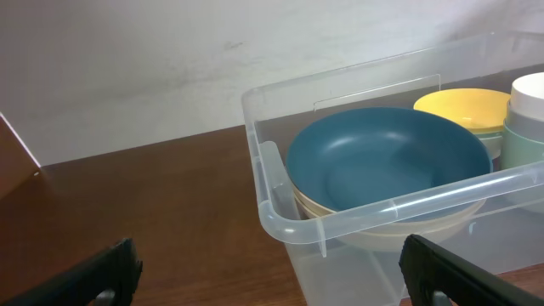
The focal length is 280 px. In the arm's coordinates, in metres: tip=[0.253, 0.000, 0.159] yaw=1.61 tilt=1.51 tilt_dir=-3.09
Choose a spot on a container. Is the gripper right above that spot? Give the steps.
Container: at (348, 274)
Spot straight below the gripper: below the picture
Offset right in the picture ≈ 0.043 m
Offset up in the picture ≈ 0.102 m
Picture right, in the arm's axes = (cos(yaw), sin(yaw)) = (cos(1.61), sin(1.61)) = (-0.039, 0.999)
Picture up, in the arm's axes = (-sin(yaw), cos(yaw)) = (-0.999, -0.039)
Move = offset right × picture right + offset up × picture up = 0.043 × (-0.039, 0.999) + 0.102 × (-0.999, -0.039) = (-0.104, 0.039) m
Target = tip + move = (0.253, 0.000) + (-0.104, 0.039) = (0.149, 0.039) m
Length of the move = √((-0.104)² + 0.039²) = 0.111 m
Lined up (within 0.02 m)? 0.111 ≥ 0.02, so no
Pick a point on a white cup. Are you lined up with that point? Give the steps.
White cup: at (528, 85)
Spot straight below the gripper: below the picture
Offset right in the picture ≈ 0.230 m
Offset up in the picture ≈ 0.181 m
Picture right, in the arm's axes = (cos(yaw), sin(yaw)) = (cos(1.61), sin(1.61)) = (-0.039, 0.999)
Picture up, in the arm's axes = (-sin(yaw), cos(yaw)) = (-0.999, -0.039)
Move = offset right × picture right + offset up × picture up = 0.230 × (-0.039, 0.999) + 0.181 × (-0.999, -0.039) = (-0.190, 0.223) m
Target = tip + move = (0.253, 0.000) + (-0.190, 0.223) = (0.063, 0.223) m
Length of the move = √((-0.190)² + 0.223²) = 0.293 m
Lined up (within 0.02 m)? 0.293 ≥ 0.02, so no
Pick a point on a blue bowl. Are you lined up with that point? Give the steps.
Blue bowl: at (372, 154)
Spot straight below the gripper: below the picture
Offset right in the picture ≈ 0.112 m
Offset up in the picture ≈ 0.257 m
Picture right, in the arm's axes = (cos(yaw), sin(yaw)) = (cos(1.61), sin(1.61)) = (-0.039, 0.999)
Picture up, in the arm's axes = (-sin(yaw), cos(yaw)) = (-0.999, -0.039)
Move = offset right × picture right + offset up × picture up = 0.112 × (-0.039, 0.999) + 0.257 × (-0.999, -0.039) = (-0.261, 0.102) m
Target = tip + move = (0.253, 0.000) + (-0.261, 0.102) = (-0.008, 0.102) m
Length of the move = √((-0.261)² + 0.102²) = 0.280 m
Lined up (within 0.02 m)? 0.280 ≥ 0.02, so no
